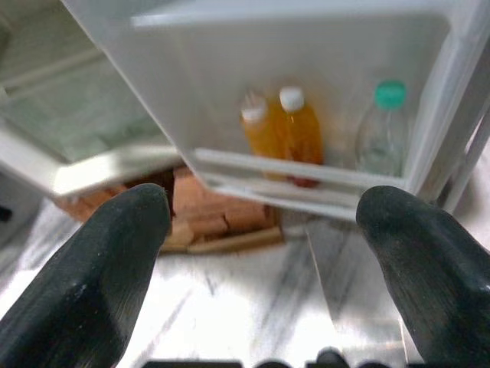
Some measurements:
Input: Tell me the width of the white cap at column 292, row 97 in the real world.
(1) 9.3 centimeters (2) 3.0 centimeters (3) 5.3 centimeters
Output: 2
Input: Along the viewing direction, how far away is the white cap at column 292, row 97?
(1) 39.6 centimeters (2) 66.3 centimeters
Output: 1
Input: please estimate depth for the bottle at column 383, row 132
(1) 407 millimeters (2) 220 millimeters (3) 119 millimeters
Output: 1
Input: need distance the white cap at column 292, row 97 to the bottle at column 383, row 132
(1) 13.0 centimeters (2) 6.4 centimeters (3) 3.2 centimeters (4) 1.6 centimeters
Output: 1
